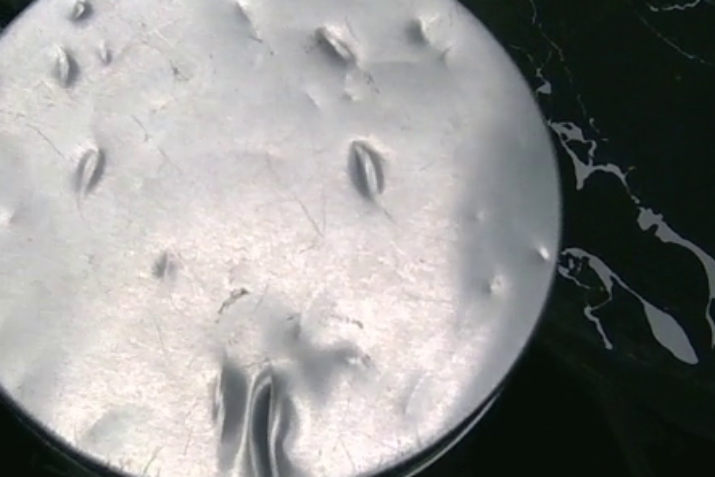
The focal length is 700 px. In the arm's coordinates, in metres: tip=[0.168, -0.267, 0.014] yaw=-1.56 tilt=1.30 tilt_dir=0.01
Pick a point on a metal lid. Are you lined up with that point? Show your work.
Metal lid: at (248, 184)
Where the gripper would land if lowered vertically: (261, 307)
Offset right in the image ≈ -0.001 m
Offset up in the image ≈ -0.004 m
Image right, in the arm's axes = (cos(yaw), sin(yaw)) = (cos(-1.56), sin(-1.56)) = (0.011, -1.000)
Image up, in the arm's axes = (-sin(yaw), cos(yaw)) = (1.000, 0.011)
Move = offset right × image right + offset up × image up = -0.001 × (0.011, -1.000) + (-0.004) × (1.000, 0.011) = (-0.004, 0.001) m
New position = tip + move = (0.168, -0.267) + (-0.004, 0.001) = (0.164, -0.266) m
Length of the move = √((-0.004)² + 0.001²) = 0.004 m
Lined up (within 0.02 m)? 0.004 < 0.02, so yes
